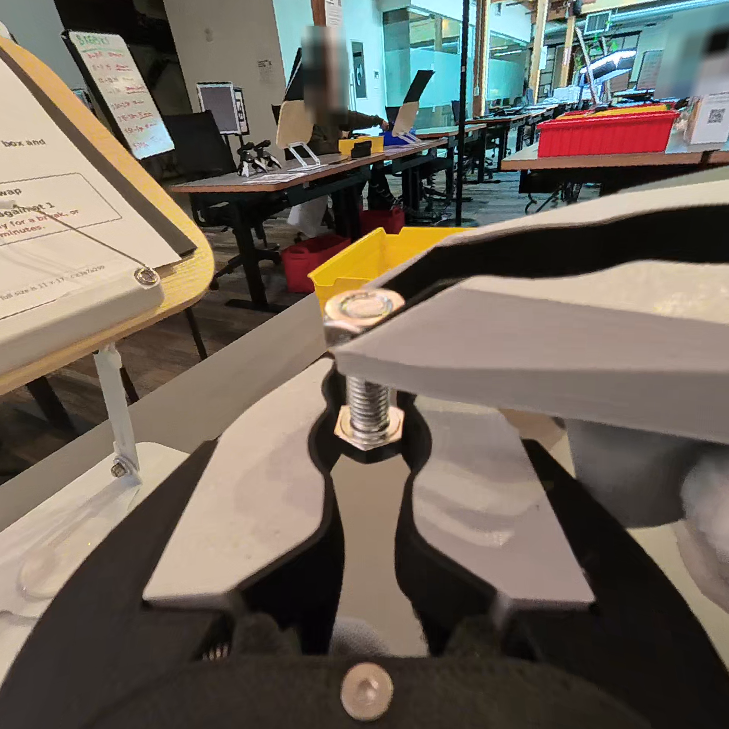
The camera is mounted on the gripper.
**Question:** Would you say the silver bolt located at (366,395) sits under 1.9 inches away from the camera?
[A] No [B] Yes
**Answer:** [A] No

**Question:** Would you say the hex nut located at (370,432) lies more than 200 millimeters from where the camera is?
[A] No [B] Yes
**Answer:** [A] No

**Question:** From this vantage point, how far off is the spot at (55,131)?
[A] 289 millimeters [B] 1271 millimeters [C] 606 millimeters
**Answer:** [A] 289 millimeters

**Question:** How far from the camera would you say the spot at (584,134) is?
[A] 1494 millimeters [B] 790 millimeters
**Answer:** [A] 1494 millimeters

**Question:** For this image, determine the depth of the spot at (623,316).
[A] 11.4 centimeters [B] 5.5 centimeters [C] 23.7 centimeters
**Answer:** [B] 5.5 centimeters

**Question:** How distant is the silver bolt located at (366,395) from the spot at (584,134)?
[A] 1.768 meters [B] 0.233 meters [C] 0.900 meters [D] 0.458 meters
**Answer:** [A] 1.768 meters

